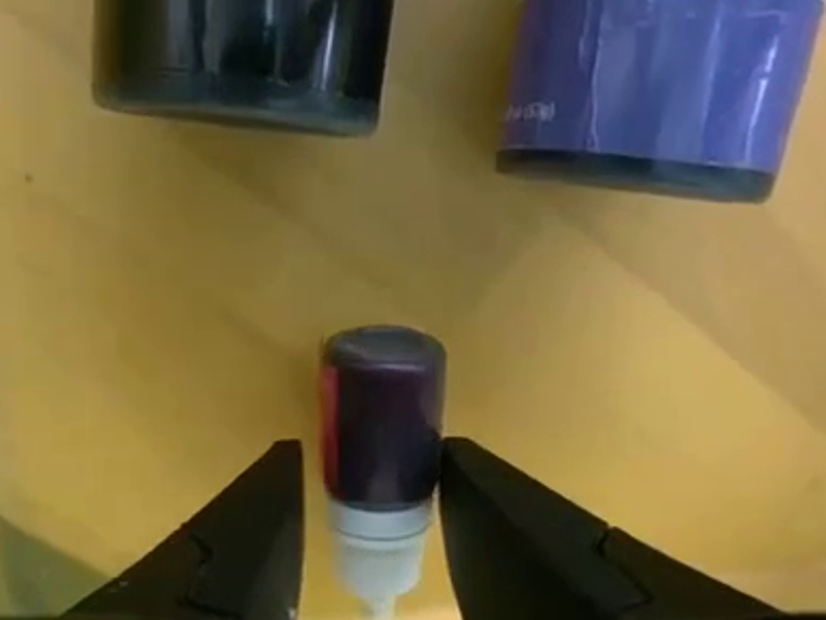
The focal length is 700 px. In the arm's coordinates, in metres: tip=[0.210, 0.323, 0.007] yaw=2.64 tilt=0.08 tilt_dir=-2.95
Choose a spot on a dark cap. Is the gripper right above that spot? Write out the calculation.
Dark cap: pixel (382, 416)
Going straight down, the gripper lands at: (389, 484)
Gap right in the picture ≈ -0.003 m
Gap up in the picture ≈ 0.013 m
Picture right, in the arm's axes = (cos(yaw), sin(yaw)) = (cos(2.64), sin(2.64)) = (-0.877, 0.481)
Picture up, in the arm's axes = (-sin(yaw), cos(yaw)) = (-0.481, -0.877)
Move = gap right * picture right + gap up * picture up = -0.003 * (-0.877, 0.481) + 0.013 * (-0.481, -0.877) = (-0.004, -0.013) m
Target = tip + move = (0.210, 0.323) + (-0.004, -0.013) = (0.206, 0.310) m
Length of the move = sqrt((-0.004)^2 + (-0.013)^2) = 0.014 m
Lined up (within 0.02 m)? 0.014 < 0.02, so yes
